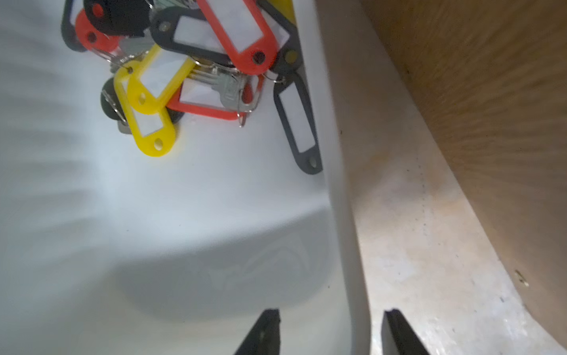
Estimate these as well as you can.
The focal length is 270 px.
How far away from the viewer does the point at [324, 258] sit (centimetres)? Format: JSON

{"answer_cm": 14.1}

depth of the keys at [195, 43]
(Unit: centimetres) Format: JSON

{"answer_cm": 12.9}

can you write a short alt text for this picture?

a pile of keys with colorful plastic tags sits at one end of a white bin, with dark gripper tips at the bottom edge.

Hey, which is nearer the camera, the point at [232, 16] or the point at [228, 89]? Format: JSON

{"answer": "point at [232, 16]"}

depth check: the point at [250, 221] beyond the point at [222, 33]? Format: JSON

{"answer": true}

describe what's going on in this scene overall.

the camera looks down into a white plastic bin with tagged keys bunched up at the far end and a lot of empty space nearer the gripper. the tags are red, yellow and black with pale label windows. to the right of the bin there's a pale speckled surface and a brown wood-like panel.

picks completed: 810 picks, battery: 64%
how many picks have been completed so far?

810 picks

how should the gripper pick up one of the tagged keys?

pinch one tag by its flat plastic sides and lift slowly, so it doesn't drag along others it may be tangled with.

